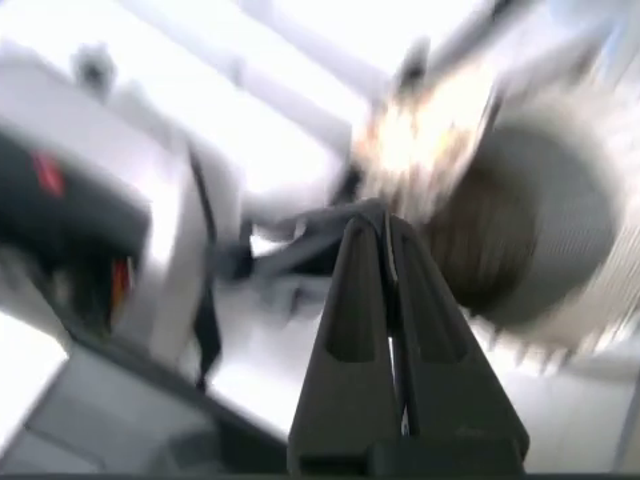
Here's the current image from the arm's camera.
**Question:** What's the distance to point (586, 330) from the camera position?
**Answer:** 546 mm

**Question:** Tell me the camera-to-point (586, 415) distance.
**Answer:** 988 mm

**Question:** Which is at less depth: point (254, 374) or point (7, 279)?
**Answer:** point (7, 279)

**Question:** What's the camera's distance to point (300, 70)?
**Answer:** 932 mm

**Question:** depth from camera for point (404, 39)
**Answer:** 1012 mm

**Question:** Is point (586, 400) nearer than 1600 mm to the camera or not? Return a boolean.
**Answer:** true

